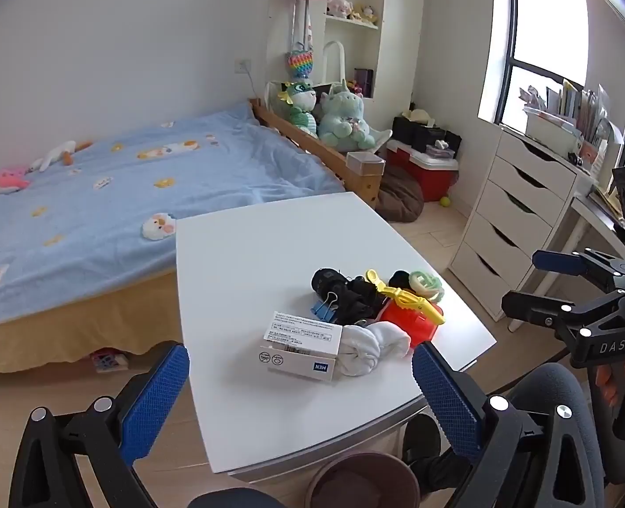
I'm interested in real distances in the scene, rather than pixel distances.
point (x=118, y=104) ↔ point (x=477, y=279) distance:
194.6 cm
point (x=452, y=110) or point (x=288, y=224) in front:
point (x=288, y=224)
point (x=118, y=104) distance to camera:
101.3 cm
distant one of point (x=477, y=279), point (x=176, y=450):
point (x=477, y=279)
